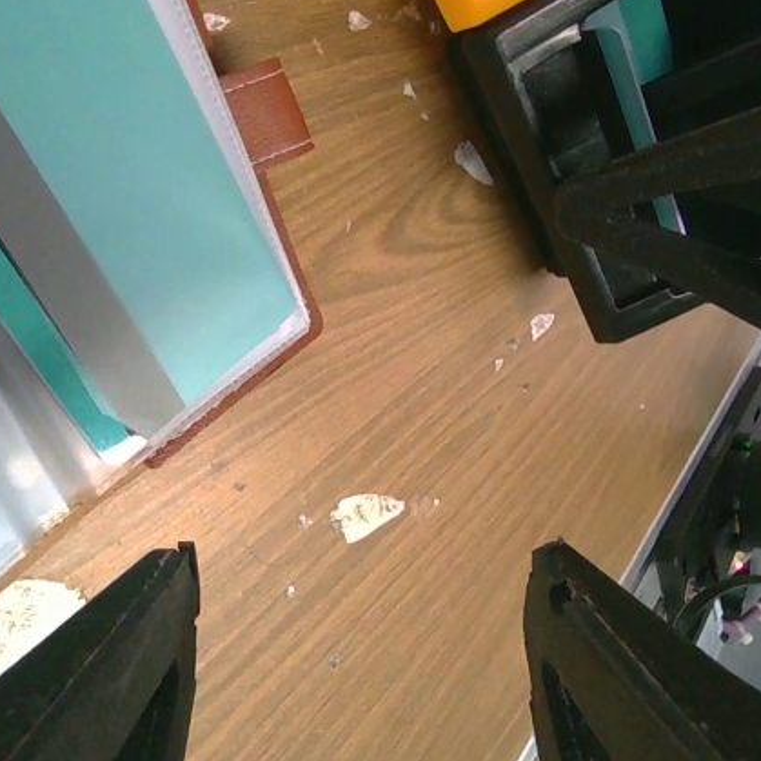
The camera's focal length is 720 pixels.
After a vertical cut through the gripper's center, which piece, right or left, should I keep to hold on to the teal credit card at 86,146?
Left
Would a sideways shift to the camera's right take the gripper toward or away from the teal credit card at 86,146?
Away from
